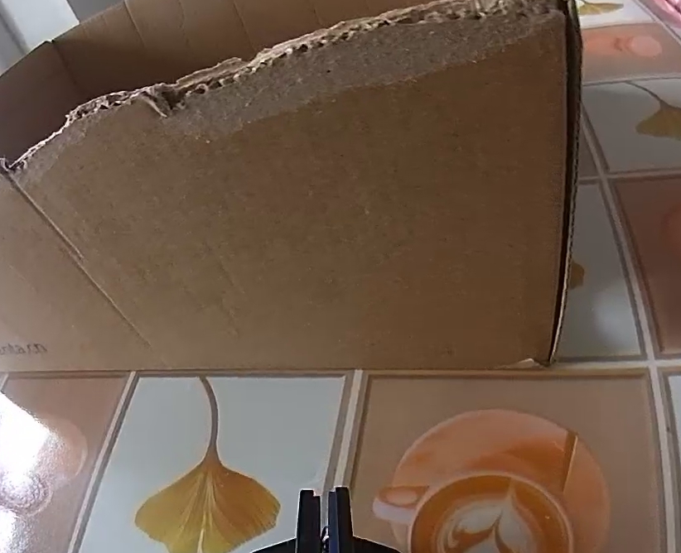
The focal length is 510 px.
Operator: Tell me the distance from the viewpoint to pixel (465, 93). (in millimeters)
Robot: Around 88 millimeters.
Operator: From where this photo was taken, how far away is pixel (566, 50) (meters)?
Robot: Around 0.077 meters.
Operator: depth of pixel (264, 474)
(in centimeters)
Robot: Around 14.9 centimeters.
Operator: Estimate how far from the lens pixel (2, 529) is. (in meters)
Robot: Around 0.158 meters.
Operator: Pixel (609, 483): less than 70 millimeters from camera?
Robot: No.
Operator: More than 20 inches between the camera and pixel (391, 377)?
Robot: No.
